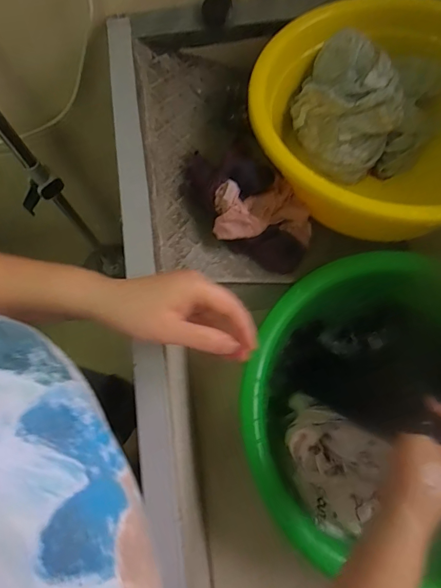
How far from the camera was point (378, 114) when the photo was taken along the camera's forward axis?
49.1 centimetres

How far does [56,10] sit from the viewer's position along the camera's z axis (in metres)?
0.55

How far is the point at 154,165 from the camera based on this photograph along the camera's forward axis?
48.6 cm

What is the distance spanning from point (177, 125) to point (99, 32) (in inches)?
7.92

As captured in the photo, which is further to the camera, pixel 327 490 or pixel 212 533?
pixel 212 533

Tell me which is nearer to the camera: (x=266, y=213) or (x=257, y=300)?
(x=266, y=213)

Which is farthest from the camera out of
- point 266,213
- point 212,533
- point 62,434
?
point 212,533

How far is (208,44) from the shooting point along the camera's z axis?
0.56 meters

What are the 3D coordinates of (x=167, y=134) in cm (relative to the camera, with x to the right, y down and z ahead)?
(-6.7, -20.2, 50.8)

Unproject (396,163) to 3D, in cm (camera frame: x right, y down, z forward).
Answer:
(23.8, -17.7, 54.3)

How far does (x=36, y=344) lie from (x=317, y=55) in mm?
518

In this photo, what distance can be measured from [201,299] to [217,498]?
16.68 inches

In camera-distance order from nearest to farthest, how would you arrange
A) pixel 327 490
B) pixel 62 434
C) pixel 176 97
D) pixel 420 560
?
1. pixel 62 434
2. pixel 420 560
3. pixel 327 490
4. pixel 176 97

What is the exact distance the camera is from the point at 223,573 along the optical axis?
1.888ft

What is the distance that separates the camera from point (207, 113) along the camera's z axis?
0.54 meters

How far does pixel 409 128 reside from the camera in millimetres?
542

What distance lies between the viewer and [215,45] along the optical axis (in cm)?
56.2

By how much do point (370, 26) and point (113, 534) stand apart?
63.2 centimetres

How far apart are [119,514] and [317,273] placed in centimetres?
35.7

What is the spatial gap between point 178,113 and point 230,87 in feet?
0.24

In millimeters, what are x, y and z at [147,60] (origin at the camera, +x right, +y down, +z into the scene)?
(-97, -313, 534)

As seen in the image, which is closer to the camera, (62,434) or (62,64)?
(62,434)

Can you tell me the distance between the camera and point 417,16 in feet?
1.69
